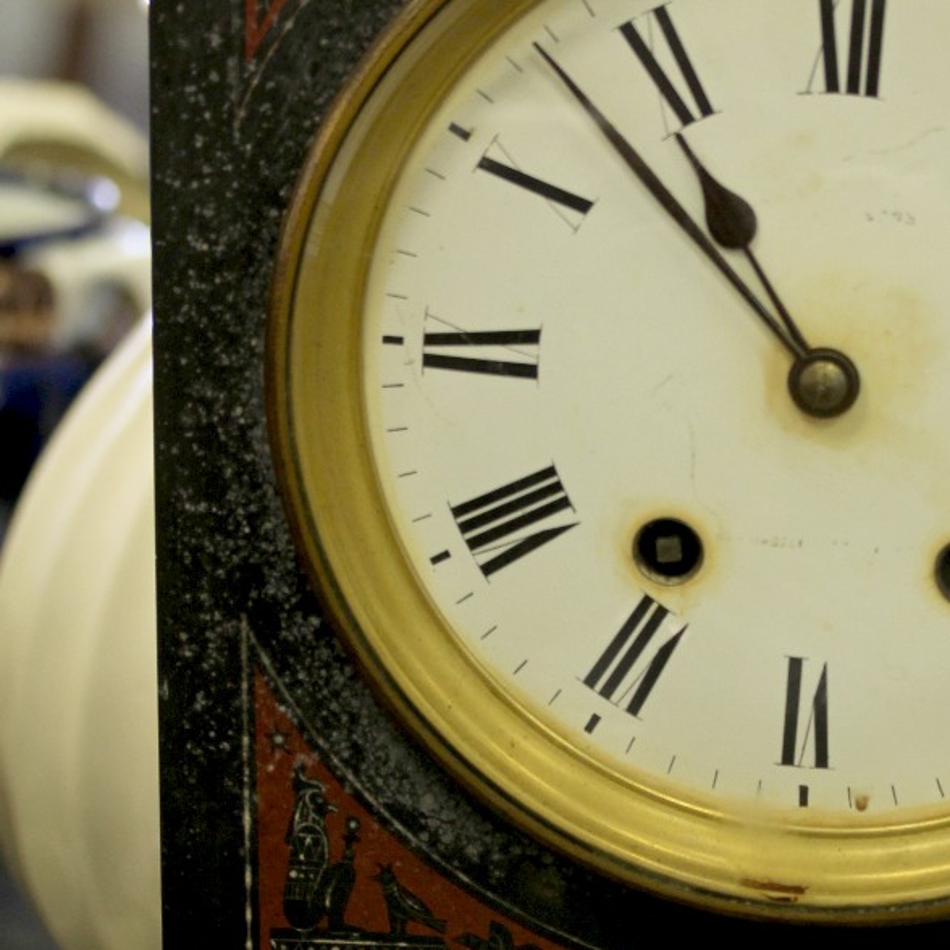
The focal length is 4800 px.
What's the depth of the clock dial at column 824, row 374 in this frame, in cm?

68.4 cm.

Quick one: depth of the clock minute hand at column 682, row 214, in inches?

26.9 in.

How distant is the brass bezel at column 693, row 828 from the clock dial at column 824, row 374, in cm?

7.0 cm.

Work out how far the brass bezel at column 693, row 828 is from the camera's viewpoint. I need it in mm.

700 mm.

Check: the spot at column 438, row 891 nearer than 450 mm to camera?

No.

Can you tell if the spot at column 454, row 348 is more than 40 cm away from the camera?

Yes.

